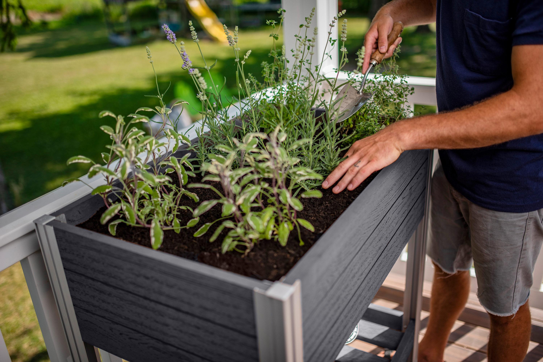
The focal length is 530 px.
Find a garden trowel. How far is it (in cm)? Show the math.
Pixel: (359, 95)
Endpoints: (337, 121), (401, 22)
Span in the image = sqrt((401 - 337)**2 + (121 - 22)**2) = 118 px
Actual span ~ 27.1 cm
Distance = focal length * actual span / span in the image = 530 * 27.1 / 118 = 121.7 cm
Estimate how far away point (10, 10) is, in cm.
140.0
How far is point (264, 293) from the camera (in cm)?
70.5
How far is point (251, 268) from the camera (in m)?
0.82
